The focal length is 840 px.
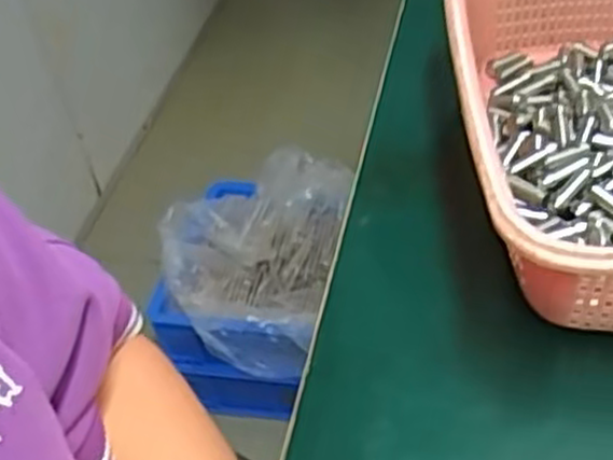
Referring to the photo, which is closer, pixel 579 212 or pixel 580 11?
pixel 579 212

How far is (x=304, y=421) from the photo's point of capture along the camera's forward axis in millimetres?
363

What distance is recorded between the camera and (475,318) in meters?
0.391

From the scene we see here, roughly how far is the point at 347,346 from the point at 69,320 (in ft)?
0.502

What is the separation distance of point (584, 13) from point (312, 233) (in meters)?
0.750

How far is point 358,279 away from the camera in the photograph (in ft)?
1.371

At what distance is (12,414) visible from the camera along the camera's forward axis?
0.714ft

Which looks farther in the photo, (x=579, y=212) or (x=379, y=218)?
(x=379, y=218)

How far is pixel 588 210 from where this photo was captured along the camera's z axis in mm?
387

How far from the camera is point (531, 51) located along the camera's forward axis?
542 mm

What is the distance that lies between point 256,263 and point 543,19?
77.2 cm

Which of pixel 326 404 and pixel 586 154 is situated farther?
pixel 586 154

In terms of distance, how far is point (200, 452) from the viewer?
299mm

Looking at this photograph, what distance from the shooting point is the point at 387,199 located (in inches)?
18.04

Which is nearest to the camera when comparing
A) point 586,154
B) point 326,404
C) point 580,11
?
point 326,404

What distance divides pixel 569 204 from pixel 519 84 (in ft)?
0.467

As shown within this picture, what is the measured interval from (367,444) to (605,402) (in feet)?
0.338

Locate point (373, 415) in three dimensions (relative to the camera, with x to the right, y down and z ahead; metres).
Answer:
(0.029, 0.080, 0.358)

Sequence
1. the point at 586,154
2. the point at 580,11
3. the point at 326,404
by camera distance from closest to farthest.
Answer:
1. the point at 326,404
2. the point at 586,154
3. the point at 580,11

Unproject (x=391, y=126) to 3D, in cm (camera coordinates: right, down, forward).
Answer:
(5.0, -6.0, 48.8)

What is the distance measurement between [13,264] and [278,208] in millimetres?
1021

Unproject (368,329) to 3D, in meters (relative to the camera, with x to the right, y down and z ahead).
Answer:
(0.030, 0.047, 0.396)

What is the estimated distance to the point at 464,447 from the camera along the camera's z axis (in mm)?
338
